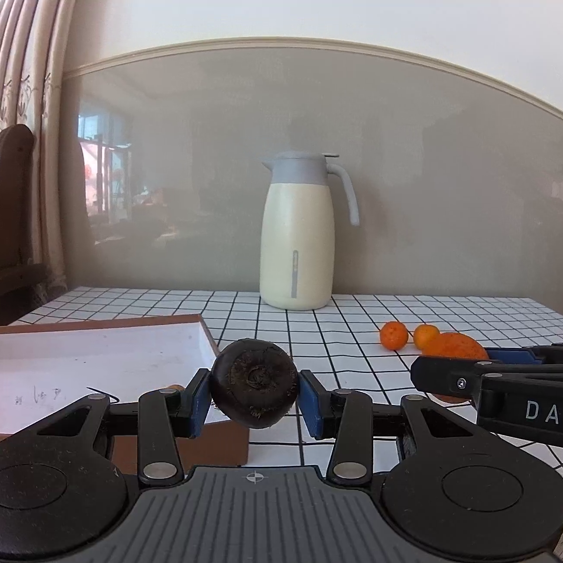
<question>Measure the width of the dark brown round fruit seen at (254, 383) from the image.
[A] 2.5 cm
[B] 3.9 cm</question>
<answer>B</answer>
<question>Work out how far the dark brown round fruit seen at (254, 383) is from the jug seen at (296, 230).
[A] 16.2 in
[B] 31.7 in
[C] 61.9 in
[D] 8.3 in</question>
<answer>A</answer>
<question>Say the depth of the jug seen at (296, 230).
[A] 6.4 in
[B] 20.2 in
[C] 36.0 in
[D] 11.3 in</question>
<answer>B</answer>
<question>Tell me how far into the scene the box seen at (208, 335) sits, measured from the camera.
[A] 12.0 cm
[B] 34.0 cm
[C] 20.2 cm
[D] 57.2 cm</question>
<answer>B</answer>
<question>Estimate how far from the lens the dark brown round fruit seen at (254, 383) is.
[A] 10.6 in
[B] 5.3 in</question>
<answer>B</answer>
